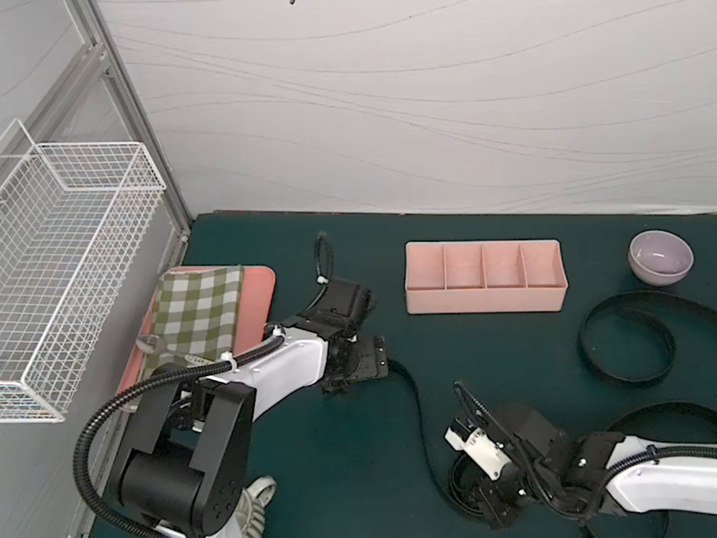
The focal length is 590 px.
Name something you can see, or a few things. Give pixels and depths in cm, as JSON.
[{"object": "purple small bowl", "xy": [663, 256], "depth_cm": 113.5}, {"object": "white wire basket", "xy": [6, 302], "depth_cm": 70.1}]
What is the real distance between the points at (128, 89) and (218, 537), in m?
0.82
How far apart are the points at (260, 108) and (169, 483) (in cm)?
72.9
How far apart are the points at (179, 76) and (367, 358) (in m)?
0.59
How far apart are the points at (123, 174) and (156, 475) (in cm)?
40.7
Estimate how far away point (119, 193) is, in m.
0.71
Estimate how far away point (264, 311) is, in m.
1.08
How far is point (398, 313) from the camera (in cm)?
108.4
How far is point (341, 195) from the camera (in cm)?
121.1
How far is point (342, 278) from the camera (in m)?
0.79
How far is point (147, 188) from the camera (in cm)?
78.1
